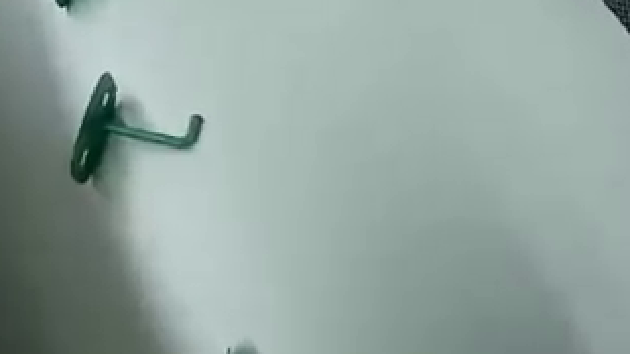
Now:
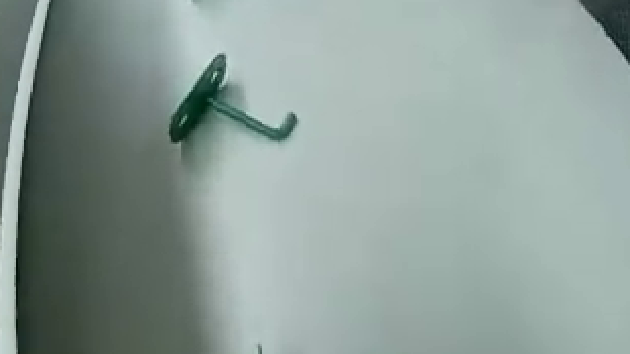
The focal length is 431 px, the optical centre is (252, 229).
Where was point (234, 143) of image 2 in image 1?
[141, 162]
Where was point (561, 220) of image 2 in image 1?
[507, 151]
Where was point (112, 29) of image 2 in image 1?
[0, 70]
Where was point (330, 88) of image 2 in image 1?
[227, 72]
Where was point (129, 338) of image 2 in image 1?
out of view
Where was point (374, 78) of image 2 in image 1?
[272, 48]
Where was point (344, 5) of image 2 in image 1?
out of view
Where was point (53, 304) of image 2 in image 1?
out of view
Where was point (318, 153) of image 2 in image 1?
[233, 151]
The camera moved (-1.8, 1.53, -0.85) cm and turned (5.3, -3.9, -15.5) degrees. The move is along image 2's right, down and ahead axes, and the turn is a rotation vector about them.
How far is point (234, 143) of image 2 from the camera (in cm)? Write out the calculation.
In image 1: (141, 162)
Lens distortion: small
Corrected for the turn = (141, 162) rotated by (-5.3, 3.9, 15.5) degrees = (189, 180)
Parallax in x = 189 - 234 = -45 px
Pixels from centre = 189 - 252 = -63 px
Depth = (focal length * move right - pixels from centre * move ahead) / parallax = (431 * (-1.8) - (-63) * (-0.85)) / (-45) = (-775.8 - 53.55) / (-45) = -829.35 / (-45) = 18.4 cm
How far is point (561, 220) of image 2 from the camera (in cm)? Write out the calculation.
In image 1: (507, 151)
Lens distortion: too large to triangulate
Estimated depth ≈ 14.6 cm
